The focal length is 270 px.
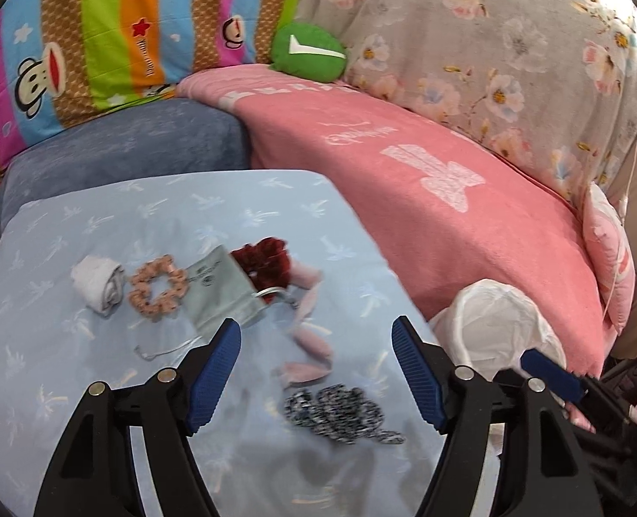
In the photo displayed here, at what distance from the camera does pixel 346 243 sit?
37.2cm

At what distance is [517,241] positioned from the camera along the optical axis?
42.1 cm

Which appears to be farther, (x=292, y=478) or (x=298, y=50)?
(x=298, y=50)

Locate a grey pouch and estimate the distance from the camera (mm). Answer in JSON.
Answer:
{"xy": [224, 288], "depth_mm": 257}

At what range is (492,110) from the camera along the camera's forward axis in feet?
2.35

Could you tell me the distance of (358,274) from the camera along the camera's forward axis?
336 mm

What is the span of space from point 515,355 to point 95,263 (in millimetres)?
637

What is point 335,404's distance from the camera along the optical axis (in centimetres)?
19.9

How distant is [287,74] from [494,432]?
1.32 metres

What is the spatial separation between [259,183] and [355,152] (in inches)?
7.96

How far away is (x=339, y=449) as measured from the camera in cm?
18.8

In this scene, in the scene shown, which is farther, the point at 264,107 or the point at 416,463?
the point at 264,107

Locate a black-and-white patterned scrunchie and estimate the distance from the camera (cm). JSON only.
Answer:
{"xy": [337, 415], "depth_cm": 19.3}

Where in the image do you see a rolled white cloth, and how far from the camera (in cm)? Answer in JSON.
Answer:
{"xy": [96, 283], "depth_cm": 20.0}

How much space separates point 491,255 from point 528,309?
11.9cm

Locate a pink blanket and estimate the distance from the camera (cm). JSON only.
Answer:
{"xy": [464, 210], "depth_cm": 43.7}

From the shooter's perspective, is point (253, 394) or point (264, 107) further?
point (264, 107)

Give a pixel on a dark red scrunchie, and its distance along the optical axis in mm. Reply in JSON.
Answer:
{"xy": [263, 260], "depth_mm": 275}

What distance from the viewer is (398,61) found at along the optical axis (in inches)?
33.12

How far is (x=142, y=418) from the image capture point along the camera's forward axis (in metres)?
0.05

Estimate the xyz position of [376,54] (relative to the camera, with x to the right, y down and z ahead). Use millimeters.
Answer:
(248, -862, 872)

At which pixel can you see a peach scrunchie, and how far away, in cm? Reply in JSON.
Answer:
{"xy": [157, 290], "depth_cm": 25.3}

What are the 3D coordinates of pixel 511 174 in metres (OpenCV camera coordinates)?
(0.648, -0.278, 0.697)
